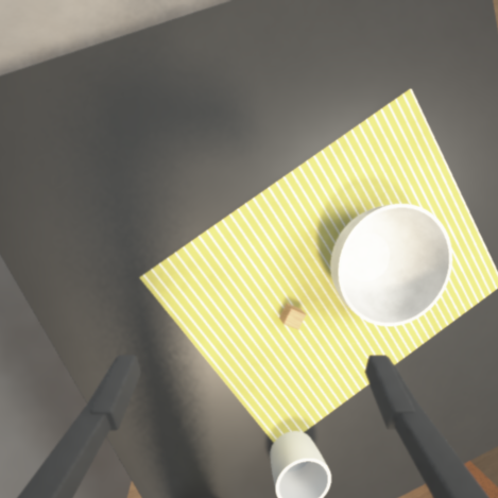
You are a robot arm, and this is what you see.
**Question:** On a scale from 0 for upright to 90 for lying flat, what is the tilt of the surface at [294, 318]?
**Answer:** around 89 degrees

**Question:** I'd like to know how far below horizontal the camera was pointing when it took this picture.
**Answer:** around 78 degrees

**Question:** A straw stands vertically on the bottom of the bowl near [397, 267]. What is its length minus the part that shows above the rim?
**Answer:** around 0.068 m

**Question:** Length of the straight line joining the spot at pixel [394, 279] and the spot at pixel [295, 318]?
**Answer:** around 0.157 m

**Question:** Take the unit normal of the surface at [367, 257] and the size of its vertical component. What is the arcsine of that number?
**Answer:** around 90 degrees

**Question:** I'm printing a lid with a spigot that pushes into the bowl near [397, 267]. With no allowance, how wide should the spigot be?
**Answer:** around 0.145 m

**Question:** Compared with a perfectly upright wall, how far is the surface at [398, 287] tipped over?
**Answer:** around 41 degrees

